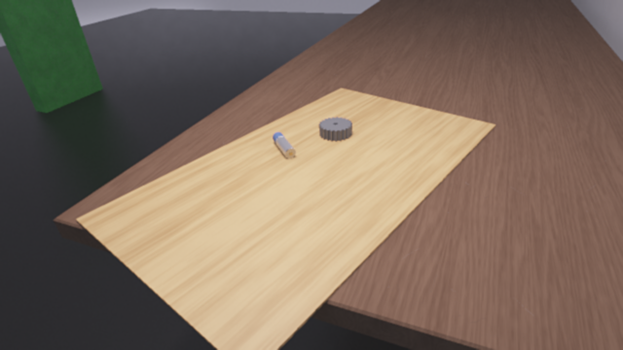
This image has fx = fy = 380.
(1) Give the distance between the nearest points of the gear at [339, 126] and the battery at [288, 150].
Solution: approximately 47 mm
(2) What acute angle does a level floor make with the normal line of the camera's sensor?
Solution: approximately 33 deg
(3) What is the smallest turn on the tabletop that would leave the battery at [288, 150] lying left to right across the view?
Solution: approximately 67 deg
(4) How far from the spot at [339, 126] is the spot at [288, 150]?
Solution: approximately 82 mm
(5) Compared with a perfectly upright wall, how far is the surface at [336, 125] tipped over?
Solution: approximately 89 deg
